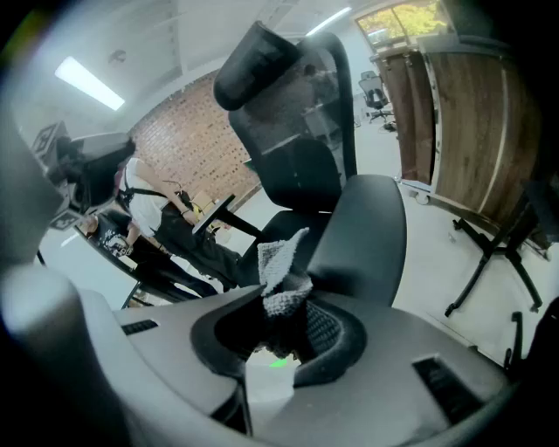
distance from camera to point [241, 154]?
7.8ft
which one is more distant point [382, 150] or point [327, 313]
Point [382, 150]
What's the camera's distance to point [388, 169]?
4.1ft
